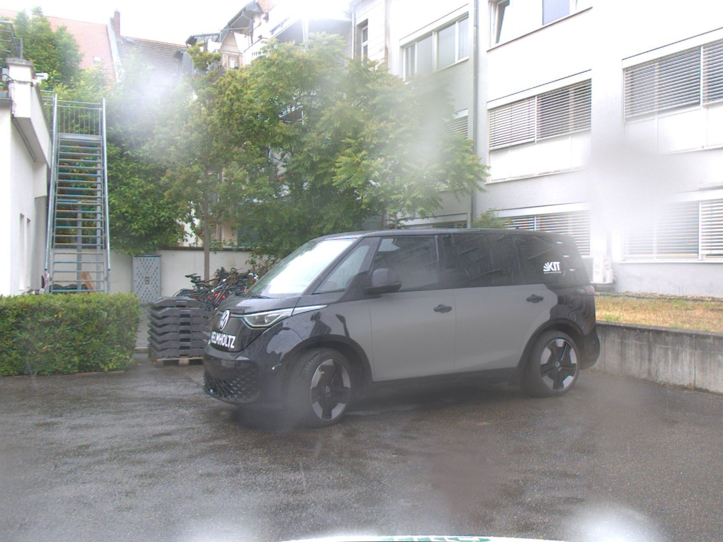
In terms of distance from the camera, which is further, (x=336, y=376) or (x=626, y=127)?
(x=626, y=127)

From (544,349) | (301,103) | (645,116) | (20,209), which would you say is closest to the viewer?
(544,349)

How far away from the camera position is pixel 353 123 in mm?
19240

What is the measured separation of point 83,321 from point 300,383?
4.57m

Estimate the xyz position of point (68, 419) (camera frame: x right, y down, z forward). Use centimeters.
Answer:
(-393, 190, 999)

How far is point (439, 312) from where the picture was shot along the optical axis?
774 cm

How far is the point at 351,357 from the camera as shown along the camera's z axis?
283 inches

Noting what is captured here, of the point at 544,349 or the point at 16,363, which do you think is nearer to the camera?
the point at 544,349

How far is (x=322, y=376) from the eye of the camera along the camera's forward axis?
698 cm

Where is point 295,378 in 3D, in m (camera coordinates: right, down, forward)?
(-0.63, 0.98, 7.04)

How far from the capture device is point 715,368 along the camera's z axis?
27.6 feet

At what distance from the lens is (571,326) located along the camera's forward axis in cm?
869

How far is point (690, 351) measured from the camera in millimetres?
8701

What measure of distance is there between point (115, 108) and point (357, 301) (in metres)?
18.0

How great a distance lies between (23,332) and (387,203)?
9.96m

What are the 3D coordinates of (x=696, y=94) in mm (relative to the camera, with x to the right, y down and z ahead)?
(7022, -3531, 15000)

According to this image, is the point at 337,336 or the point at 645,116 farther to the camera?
the point at 645,116

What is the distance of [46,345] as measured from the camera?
392 inches

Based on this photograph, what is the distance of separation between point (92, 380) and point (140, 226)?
12.8m

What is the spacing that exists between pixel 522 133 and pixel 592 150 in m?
2.86

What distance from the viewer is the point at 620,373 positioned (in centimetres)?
966

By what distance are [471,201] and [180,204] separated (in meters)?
8.55

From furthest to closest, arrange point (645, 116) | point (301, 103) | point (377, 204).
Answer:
point (377, 204) > point (301, 103) > point (645, 116)
